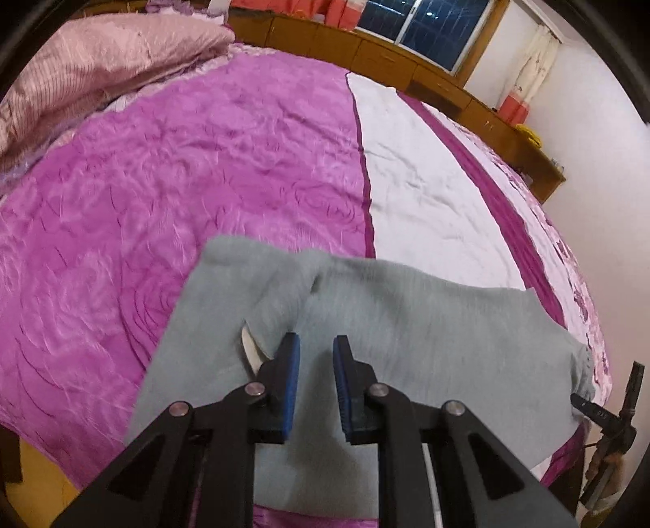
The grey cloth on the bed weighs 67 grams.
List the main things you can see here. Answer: Bed, bedspread, pillow, grey cloth, grippers, wooden cabinets, window, curtains
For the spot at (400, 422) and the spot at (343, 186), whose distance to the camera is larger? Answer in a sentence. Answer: From the camera's viewpoint, the farther of the spot at (400, 422) and the spot at (343, 186) is the spot at (343, 186).
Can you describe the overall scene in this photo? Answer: A wide-angle view shows a bedroom with a bed, and a piece of grey cloth is spread on it in front of a black gripper. Wooden cabinets run along the far side below a window, and another black gripper is partly visible at the right edge.
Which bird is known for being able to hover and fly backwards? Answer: The hummingbird
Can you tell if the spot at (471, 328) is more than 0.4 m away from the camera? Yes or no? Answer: no
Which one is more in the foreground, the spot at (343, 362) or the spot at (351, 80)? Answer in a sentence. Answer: From the camera's viewpoint, the closer of the spot at (343, 362) and the spot at (351, 80) is the spot at (343, 362).
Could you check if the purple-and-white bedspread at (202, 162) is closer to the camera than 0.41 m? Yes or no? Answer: yes
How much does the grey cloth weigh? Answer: The grey cloth weighs 67 grams.
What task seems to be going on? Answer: Someone seems to be using hand-held grippers to handle or fold a grey cloth on the bed.
